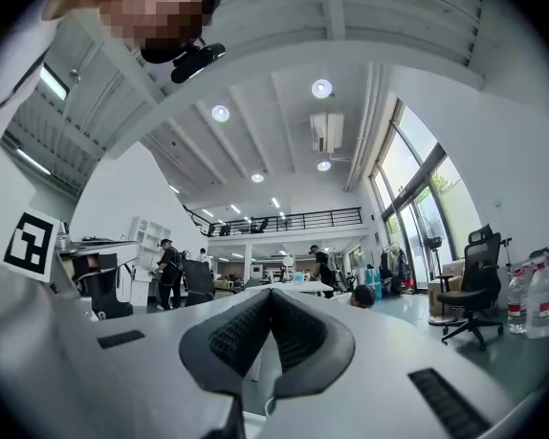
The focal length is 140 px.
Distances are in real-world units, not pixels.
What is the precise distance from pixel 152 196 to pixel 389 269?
6231 mm

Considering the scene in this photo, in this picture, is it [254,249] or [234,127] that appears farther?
[254,249]

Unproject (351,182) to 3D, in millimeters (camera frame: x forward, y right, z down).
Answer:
(5289, 3072, -1494)

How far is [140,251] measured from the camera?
2.334 metres

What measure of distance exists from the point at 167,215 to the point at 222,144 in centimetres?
346.3

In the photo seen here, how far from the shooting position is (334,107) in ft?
11.629

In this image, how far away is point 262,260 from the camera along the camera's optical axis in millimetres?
6609

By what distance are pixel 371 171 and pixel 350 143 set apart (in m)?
1.267

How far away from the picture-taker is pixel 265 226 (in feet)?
21.175

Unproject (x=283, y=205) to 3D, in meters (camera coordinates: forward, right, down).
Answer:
(6.577, 0.417, -0.659)

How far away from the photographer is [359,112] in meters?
3.491

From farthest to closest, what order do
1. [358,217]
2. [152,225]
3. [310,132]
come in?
1. [358,217]
2. [310,132]
3. [152,225]

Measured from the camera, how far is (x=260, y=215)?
7.121m

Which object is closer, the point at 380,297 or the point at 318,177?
the point at 380,297

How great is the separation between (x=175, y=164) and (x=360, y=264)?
881.7 centimetres

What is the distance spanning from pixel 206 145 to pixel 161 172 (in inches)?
107.62

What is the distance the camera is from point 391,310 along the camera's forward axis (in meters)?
2.011

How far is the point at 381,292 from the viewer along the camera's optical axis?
10.335 feet

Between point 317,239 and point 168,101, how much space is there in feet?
17.967

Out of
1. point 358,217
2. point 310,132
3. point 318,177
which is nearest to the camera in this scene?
point 310,132

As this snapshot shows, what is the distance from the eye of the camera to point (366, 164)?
427.4 centimetres

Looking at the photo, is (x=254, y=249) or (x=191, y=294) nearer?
(x=191, y=294)

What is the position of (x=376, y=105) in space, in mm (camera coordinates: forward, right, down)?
(2673, 2610, -2926)
